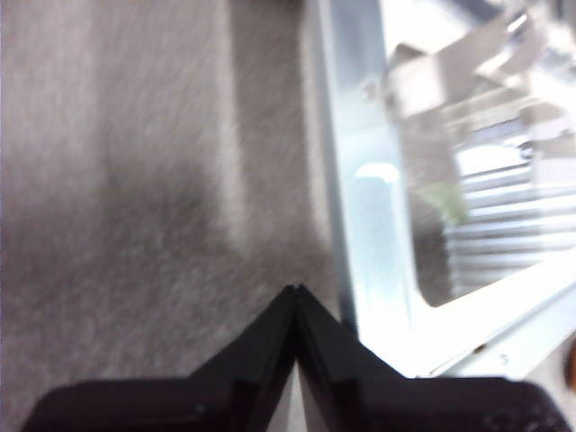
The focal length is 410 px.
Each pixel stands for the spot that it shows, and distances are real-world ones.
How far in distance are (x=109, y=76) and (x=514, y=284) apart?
17.7cm

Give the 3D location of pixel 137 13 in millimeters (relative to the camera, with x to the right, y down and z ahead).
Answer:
(-46, -59, 120)

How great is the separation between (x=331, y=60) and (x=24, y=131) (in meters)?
0.078

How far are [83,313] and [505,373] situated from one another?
0.147m

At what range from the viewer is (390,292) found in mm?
110

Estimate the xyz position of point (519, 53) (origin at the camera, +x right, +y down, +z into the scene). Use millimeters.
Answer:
(130, -95, 238)

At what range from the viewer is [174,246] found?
12.5 centimetres

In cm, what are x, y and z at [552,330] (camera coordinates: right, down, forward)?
(12.4, 5.5, 19.7)

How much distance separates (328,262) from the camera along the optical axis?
0.170 metres

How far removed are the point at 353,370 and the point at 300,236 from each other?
83 millimetres

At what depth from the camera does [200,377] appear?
78 millimetres

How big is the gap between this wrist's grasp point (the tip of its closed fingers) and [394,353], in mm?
30

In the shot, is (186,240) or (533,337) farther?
(533,337)

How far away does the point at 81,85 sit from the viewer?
110 mm

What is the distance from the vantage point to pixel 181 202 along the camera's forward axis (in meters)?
0.127

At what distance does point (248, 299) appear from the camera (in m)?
0.142

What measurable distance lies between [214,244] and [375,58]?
7.5 cm

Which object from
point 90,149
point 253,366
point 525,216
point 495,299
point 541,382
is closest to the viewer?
point 253,366

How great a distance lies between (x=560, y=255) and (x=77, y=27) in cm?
25.3

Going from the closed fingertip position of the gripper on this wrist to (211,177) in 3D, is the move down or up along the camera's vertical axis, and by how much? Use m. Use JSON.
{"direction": "up", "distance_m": 0.042}

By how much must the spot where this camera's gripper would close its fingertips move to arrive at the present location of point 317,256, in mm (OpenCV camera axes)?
(8, -13, 43)

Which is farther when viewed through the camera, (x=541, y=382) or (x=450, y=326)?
(x=541, y=382)

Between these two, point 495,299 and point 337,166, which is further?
point 495,299

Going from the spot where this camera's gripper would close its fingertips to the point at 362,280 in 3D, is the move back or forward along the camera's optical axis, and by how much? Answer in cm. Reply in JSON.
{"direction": "back", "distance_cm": 1.9}

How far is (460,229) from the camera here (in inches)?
9.61

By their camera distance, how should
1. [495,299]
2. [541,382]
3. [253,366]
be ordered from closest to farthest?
1. [253,366]
2. [495,299]
3. [541,382]

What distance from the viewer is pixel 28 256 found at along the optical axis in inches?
3.93
